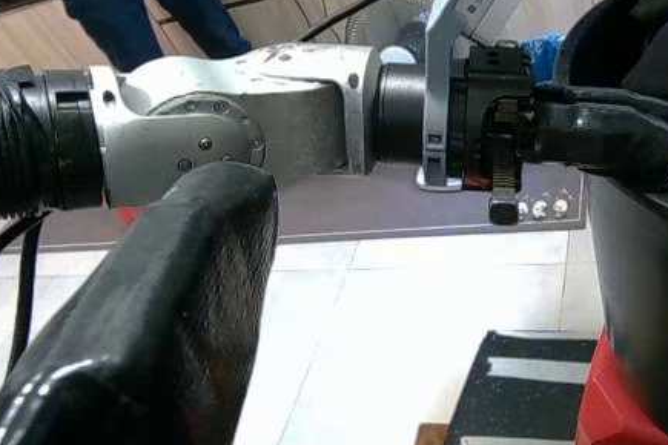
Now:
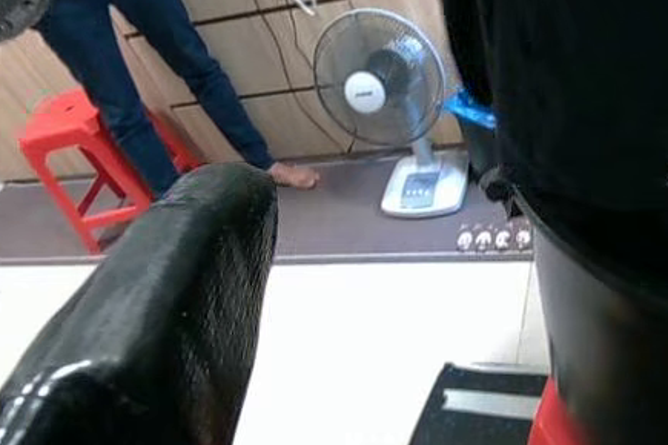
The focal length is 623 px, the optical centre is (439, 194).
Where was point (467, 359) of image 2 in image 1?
[509, 327]
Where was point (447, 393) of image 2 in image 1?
[491, 360]
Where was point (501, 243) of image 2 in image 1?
[538, 212]
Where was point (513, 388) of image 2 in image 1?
[557, 354]
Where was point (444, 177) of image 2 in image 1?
hidden
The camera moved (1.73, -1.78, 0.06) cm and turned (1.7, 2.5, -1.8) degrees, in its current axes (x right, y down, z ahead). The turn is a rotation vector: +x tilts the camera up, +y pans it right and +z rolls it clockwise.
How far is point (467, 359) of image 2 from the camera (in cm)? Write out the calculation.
Same point in image 1: (509, 327)
Lens distortion: small
Corrected for the turn = (509, 327) rotated by (-1.7, -2.5, 1.8) degrees = (477, 348)
Parallax in y = 348 - 359 = -11 px
Pixels from centre = 348 - 194 = 154 px
Depth = (focal length · move down - pixels from centre · move ahead) / parallax = (623 · (-1.78) - 154 · 0.06) / (-11) = (-1108.94 - 9.24) / (-11) = -1118.18 / (-11) = 101.7 cm
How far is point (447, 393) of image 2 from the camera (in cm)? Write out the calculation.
Same point in image 1: (491, 360)
Lens distortion: small
Corrected for the turn = (491, 360) rotated by (-1.7, -2.5, 1.8) degrees = (458, 381)
Parallax in y = 381 - 393 = -12 px
Pixels from centre = 381 - 194 = 187 px
Depth = (focal length · move down - pixels from centre · move ahead) / parallax = (623 · (-1.78) - 187 · 0.06) / (-12) = (-1108.94 - 11.22) / (-12) = -1120.16 / (-12) = 93.3 cm
